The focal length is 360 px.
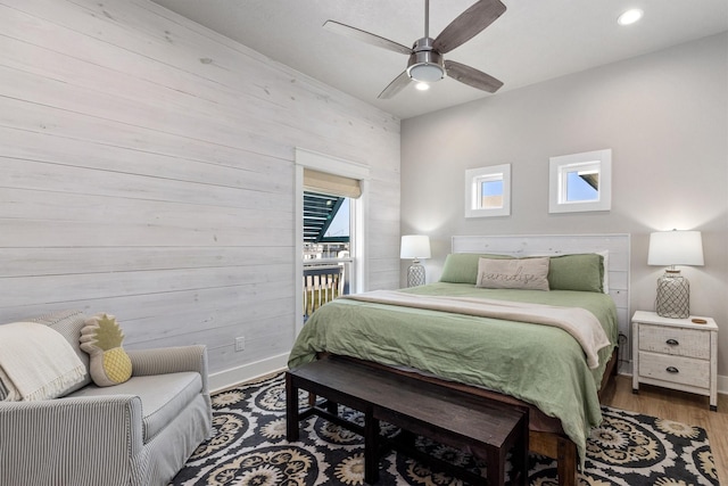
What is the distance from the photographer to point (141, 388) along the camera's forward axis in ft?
5.88

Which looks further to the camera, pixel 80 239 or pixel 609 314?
pixel 609 314

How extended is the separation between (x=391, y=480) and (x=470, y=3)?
2991 mm

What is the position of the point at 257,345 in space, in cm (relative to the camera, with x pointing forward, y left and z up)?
(318, 95, -91)

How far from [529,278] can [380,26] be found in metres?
2.44

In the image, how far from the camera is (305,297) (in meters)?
3.79

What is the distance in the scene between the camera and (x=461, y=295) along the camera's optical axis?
297 cm

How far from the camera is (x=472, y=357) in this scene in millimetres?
1835

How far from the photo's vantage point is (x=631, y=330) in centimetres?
319

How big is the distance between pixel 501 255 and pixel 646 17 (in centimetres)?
226

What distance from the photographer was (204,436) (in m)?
2.06

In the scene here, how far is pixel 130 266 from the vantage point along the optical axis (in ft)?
7.85

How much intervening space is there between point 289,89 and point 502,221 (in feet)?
8.72

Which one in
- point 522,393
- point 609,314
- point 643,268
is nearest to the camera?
point 522,393

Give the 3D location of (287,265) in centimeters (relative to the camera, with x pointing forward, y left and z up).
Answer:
(339, 73, -22)

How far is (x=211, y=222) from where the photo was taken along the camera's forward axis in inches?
111

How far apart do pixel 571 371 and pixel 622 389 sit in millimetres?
1844

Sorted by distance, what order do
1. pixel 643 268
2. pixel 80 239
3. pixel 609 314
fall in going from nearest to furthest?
pixel 80 239 < pixel 609 314 < pixel 643 268

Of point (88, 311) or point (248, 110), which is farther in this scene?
point (248, 110)

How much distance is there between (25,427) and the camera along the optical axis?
4.40ft

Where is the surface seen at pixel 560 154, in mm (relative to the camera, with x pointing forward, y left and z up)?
(3641, -2006, 907)

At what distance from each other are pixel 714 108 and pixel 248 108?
3.85 metres
